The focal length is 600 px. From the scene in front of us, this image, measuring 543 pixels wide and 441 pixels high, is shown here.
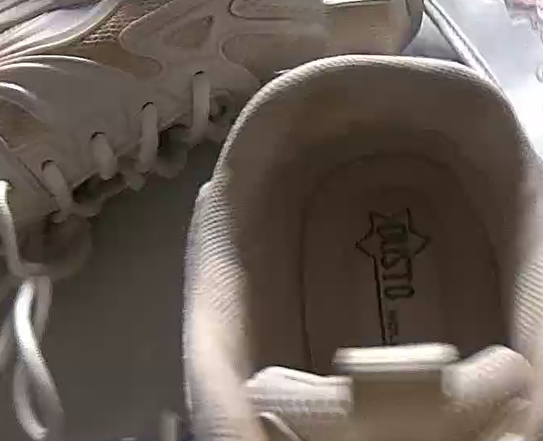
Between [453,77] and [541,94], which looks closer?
[453,77]

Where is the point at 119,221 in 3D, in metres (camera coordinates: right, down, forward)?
(-0.062, 0.000, 0.238)

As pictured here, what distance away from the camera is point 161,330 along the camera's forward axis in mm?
215

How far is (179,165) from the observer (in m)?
0.209

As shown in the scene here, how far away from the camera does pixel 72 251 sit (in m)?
0.236

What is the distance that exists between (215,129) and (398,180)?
0.089m

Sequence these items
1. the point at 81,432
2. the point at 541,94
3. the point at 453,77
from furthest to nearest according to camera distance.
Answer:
the point at 81,432 → the point at 541,94 → the point at 453,77

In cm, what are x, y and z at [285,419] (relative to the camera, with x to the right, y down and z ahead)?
(0.2, 3.4, 9.9)

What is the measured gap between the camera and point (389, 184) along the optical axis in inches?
5.08

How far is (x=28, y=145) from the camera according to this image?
0.180 meters

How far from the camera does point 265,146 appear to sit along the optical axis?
12.5 centimetres

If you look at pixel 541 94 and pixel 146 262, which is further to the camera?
pixel 146 262

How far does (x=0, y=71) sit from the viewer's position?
18.3 cm

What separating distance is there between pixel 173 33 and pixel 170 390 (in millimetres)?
119

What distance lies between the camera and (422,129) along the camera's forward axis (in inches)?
4.87

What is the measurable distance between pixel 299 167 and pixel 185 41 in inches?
3.06

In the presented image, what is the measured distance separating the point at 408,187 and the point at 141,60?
0.325 feet

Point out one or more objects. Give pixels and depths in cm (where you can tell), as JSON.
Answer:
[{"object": "cream sneaker", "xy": [384, 227]}, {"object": "chunky sneaker", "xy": [113, 59], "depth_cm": 18.1}]
